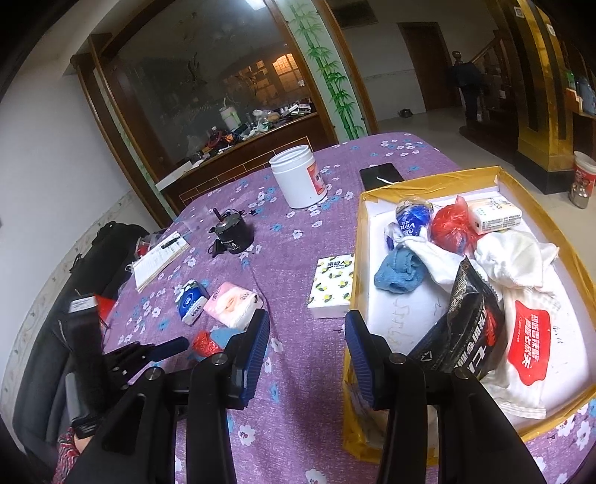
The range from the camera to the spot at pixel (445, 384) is 65 millimeters.
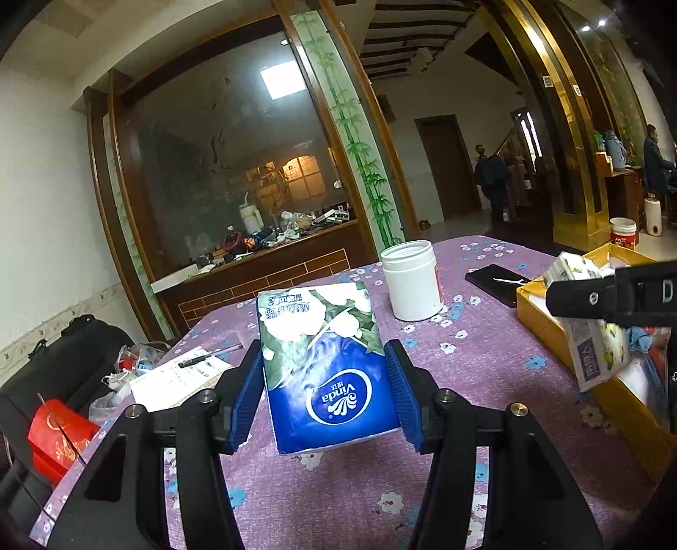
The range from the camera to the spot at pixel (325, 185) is 1307 millimeters.
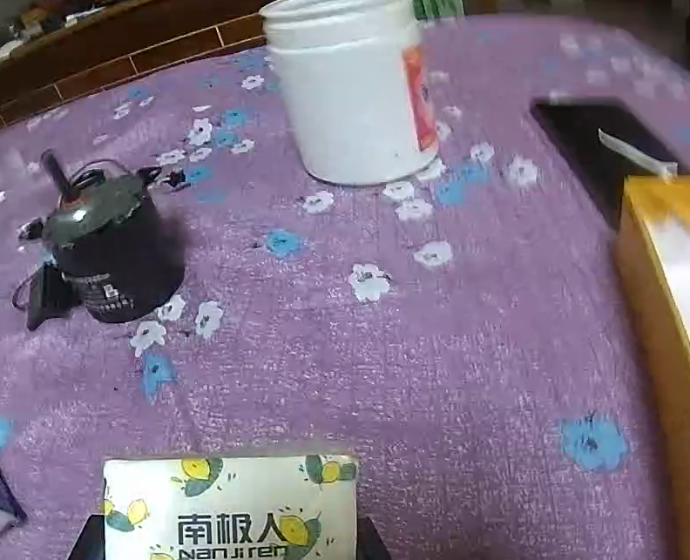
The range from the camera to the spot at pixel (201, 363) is 211 millimeters.
